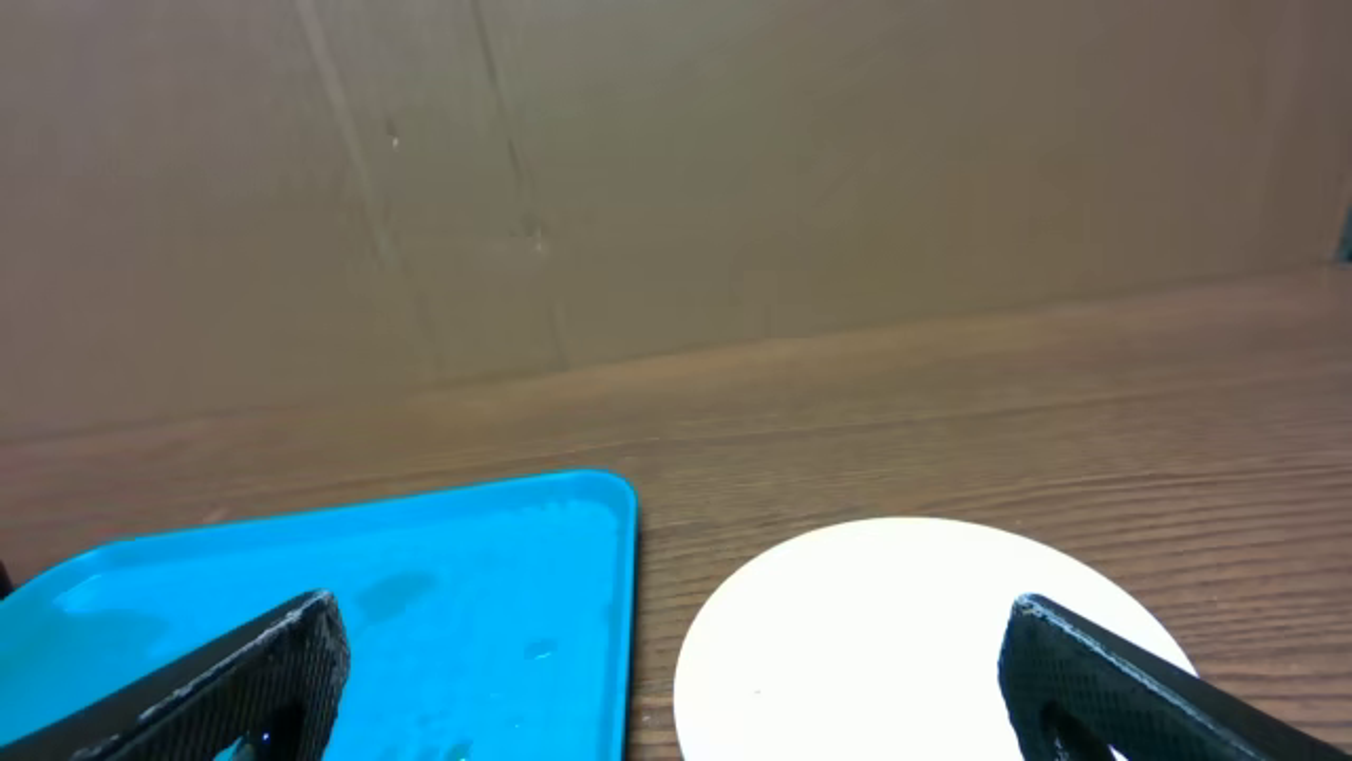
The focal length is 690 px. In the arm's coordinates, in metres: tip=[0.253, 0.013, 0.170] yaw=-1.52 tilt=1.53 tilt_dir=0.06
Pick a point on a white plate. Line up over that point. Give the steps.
White plate: pixel (848, 635)
Spot straight below the gripper: below the image
Error right in the image ≈ 0.048 m
Error up in the image ≈ 0.150 m
Image right, in the arm's axes = (cos(yaw), sin(yaw)) = (cos(-1.52), sin(-1.52)) = (0.051, -0.999)
Image up, in the arm's axes = (-sin(yaw), cos(yaw)) = (0.999, 0.051)
Move = error right · image right + error up · image up = 0.048 · (0.051, -0.999) + 0.150 · (0.999, 0.051) = (0.152, -0.040) m
Goal = tip + move = (0.253, 0.013) + (0.152, -0.040) = (0.405, -0.027) m
Distance to move = √(0.152² + (-0.040)²) = 0.157 m
Lined up already (within 0.02 m)? 0.157 ≥ 0.02, so no
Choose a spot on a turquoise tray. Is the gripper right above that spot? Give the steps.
Turquoise tray: pixel (476, 573)
Spot straight below the gripper: below the image
Error right in the image ≈ -0.147 m
Error up in the image ≈ 0.230 m
Image right, in the arm's axes = (cos(yaw), sin(yaw)) = (cos(-1.52), sin(-1.52)) = (0.051, -0.999)
Image up, in the arm's axes = (-sin(yaw), cos(yaw)) = (0.999, 0.051)
Move = error right · image right + error up · image up = -0.147 · (0.051, -0.999) + 0.230 · (0.999, 0.051) = (0.222, 0.159) m
Goal = tip + move = (0.253, 0.013) + (0.222, 0.159) = (0.475, 0.172) m
Distance to move = √(0.222² + 0.159²) = 0.273 m
Lined up (within 0.02 m)? 0.273 ≥ 0.02, so no
